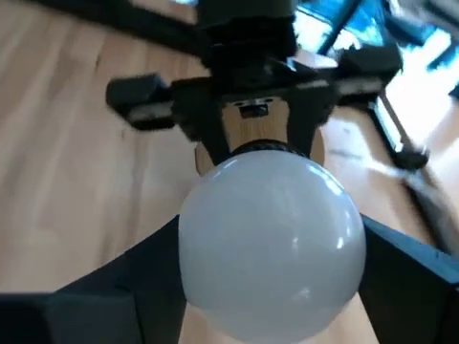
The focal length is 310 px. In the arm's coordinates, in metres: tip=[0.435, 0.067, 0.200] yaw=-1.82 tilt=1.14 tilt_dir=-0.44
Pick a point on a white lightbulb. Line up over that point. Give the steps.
White lightbulb: pixel (272, 238)
Where the gripper would land: (273, 225)
Error right in the image: about -0.011 m
Error up in the image: about -0.018 m
Image right, in the arm's axes = (cos(yaw), sin(yaw)) = (cos(-1.82), sin(-1.82)) = (-0.247, -0.969)
Image up, in the arm's axes = (-sin(yaw), cos(yaw)) = (0.969, -0.247)
Move = error right * image right + error up * image up = -0.011 * (-0.247, -0.969) + (-0.018) * (0.969, -0.247) = (-0.015, 0.015) m
New position = tip + move = (0.435, 0.067) + (-0.015, 0.015) = (0.420, 0.082) m
Length of the move = sqrt((-0.015)^2 + 0.015^2) = 0.021 m
Already lined up (within 0.02 m)? 0.021 >= 0.02, so no
